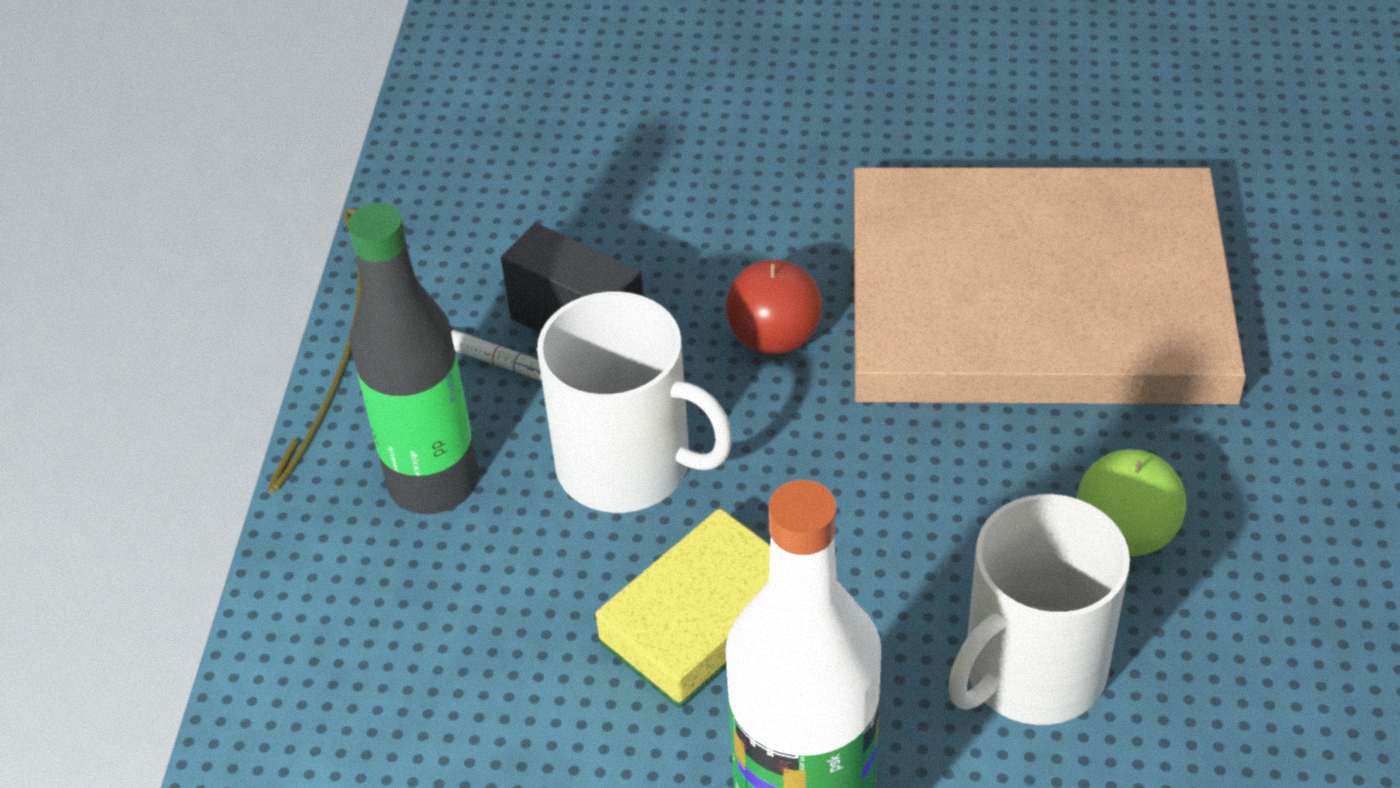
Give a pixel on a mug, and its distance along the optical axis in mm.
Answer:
[629,428], 1246 mm

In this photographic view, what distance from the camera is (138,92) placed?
9.287ft

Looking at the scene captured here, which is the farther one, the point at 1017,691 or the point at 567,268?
the point at 567,268

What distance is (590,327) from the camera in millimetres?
1296

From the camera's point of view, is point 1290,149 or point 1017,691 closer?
point 1017,691

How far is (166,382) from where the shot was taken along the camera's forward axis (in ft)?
8.132

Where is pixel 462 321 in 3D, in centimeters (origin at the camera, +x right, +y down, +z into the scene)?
(-16.4, -5.0, 142.1)

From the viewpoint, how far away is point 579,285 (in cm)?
135.3

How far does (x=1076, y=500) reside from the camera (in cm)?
116.1

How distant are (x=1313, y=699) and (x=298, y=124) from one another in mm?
1892

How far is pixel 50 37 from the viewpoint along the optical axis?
291.7cm

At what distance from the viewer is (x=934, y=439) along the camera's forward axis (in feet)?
4.379

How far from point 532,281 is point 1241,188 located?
1.685ft

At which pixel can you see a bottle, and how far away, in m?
[408, 372], 1.211 m

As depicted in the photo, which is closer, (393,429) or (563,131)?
(393,429)

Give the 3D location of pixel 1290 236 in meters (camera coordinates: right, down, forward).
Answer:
(0.412, -0.110, 1.440)

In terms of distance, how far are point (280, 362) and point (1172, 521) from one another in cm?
149.0

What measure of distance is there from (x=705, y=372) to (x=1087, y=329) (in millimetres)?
253

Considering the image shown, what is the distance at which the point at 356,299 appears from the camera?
4.704ft
